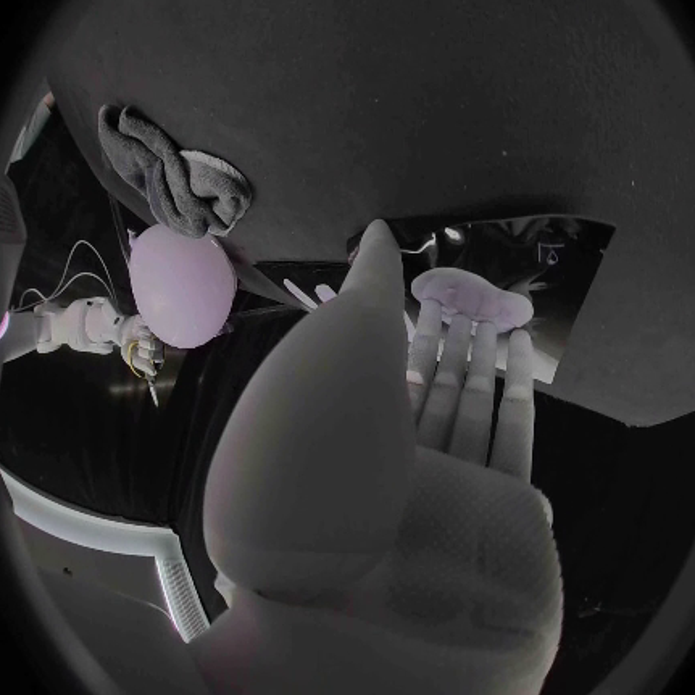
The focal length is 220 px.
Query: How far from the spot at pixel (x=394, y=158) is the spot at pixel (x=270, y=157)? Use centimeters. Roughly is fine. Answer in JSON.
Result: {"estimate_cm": 8}
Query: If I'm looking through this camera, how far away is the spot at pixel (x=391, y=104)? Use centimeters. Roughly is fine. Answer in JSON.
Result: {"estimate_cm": 6}
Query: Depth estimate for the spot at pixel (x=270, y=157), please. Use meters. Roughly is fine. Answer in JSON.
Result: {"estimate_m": 0.11}
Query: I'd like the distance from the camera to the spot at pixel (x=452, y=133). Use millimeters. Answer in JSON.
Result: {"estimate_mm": 55}
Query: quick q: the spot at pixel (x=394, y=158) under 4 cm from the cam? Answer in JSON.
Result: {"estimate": false}
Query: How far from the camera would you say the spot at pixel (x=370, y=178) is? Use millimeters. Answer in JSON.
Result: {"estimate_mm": 92}
